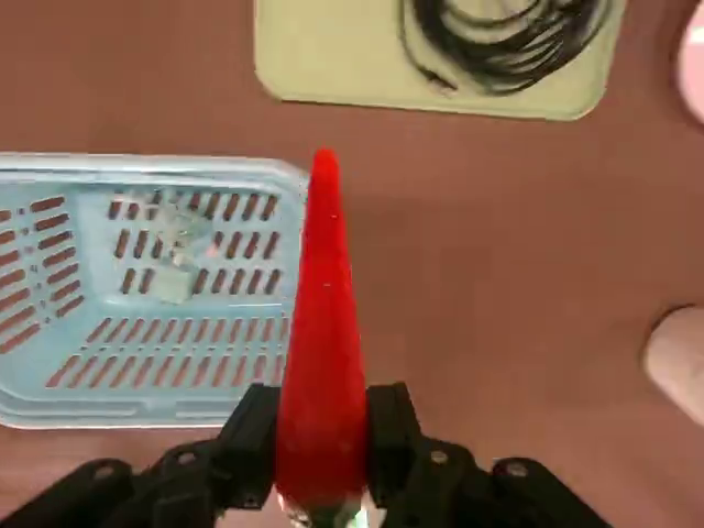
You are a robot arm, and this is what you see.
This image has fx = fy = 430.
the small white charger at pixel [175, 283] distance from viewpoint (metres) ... 0.499
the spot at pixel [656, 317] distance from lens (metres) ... 0.579
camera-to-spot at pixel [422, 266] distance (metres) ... 0.531
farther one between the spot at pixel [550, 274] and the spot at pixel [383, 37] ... spot at pixel [550, 274]
